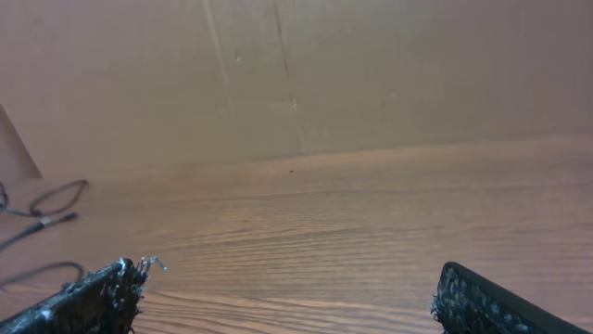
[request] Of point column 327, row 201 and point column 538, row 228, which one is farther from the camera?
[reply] point column 327, row 201
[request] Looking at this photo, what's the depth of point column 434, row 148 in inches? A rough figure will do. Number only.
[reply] 22
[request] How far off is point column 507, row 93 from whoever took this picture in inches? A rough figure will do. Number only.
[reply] 20
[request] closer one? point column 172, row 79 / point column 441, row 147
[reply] point column 441, row 147
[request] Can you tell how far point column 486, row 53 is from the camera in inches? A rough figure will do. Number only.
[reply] 20
